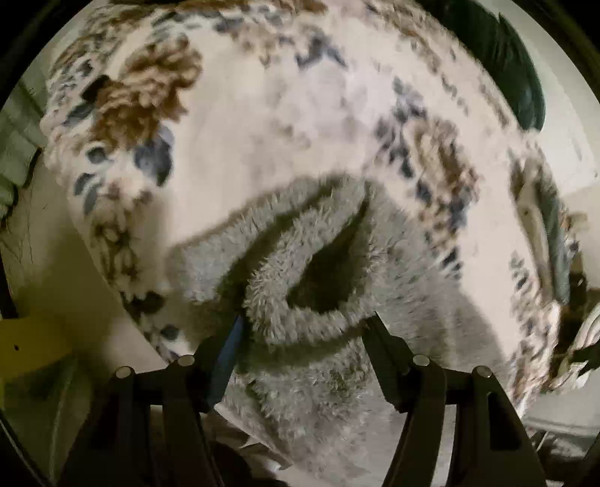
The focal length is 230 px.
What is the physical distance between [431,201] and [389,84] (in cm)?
17.1

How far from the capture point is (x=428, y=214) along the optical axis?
0.20 meters

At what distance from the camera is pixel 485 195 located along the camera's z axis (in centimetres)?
24.5

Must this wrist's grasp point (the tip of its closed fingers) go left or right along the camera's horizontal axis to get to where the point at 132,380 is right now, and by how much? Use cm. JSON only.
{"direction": "left", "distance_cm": 6.1}

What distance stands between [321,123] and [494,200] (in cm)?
29.1

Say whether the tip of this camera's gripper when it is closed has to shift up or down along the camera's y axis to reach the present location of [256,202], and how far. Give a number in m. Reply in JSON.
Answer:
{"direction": "up", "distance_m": 0.076}

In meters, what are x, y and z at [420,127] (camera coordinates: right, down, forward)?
(0.148, -0.155, 0.223)

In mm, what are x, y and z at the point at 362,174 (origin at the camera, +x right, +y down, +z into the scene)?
(55, -70, 190)

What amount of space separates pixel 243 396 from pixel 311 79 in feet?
0.98

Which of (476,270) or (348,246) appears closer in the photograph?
(348,246)

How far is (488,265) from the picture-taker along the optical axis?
21.8cm

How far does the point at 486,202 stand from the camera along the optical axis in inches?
9.54

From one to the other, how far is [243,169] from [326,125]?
0.09 m

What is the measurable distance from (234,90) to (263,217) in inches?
5.84

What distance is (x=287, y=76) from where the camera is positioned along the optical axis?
0.19 metres

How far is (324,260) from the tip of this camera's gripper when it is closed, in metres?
0.04

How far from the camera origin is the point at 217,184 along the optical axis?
0.18 metres

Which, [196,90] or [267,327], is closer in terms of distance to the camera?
[267,327]

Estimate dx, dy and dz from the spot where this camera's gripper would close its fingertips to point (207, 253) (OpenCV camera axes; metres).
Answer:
(-0.067, -0.035, 0.025)

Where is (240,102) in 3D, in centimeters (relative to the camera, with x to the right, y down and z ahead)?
(-5.8, -14.7, 18.3)

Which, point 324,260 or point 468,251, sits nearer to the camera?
point 324,260

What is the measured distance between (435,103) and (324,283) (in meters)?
0.33

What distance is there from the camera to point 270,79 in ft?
0.62

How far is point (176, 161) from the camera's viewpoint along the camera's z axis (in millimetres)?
172

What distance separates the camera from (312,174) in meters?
0.18
